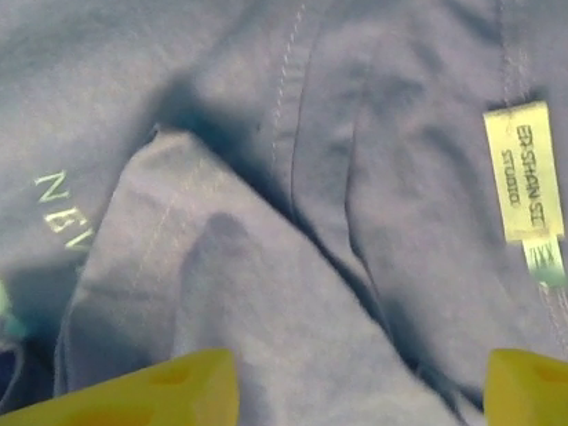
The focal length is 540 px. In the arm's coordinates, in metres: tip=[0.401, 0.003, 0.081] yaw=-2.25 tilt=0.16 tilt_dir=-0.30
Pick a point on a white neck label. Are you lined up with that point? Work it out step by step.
White neck label: at (521, 170)
Where the gripper would land: (373, 217)
Error right in the image ≈ 0.041 m
Error up in the image ≈ 0.015 m
Image right, in the arm's axes = (cos(yaw), sin(yaw)) = (cos(-2.25), sin(-2.25)) = (-0.628, -0.778)
Image up, in the arm's axes = (-sin(yaw), cos(yaw)) = (0.778, -0.628)
Move = error right * image right + error up * image up = 0.041 * (-0.628, -0.778) + 0.015 * (0.778, -0.628) = (-0.014, -0.041) m
New position = tip + move = (0.401, 0.003) + (-0.014, -0.041) = (0.387, -0.038) m
Distance to move = sqrt((-0.014)^2 + (-0.041)^2) = 0.043 m
Lined up (within 0.02 m)? 0.043 >= 0.02, so no
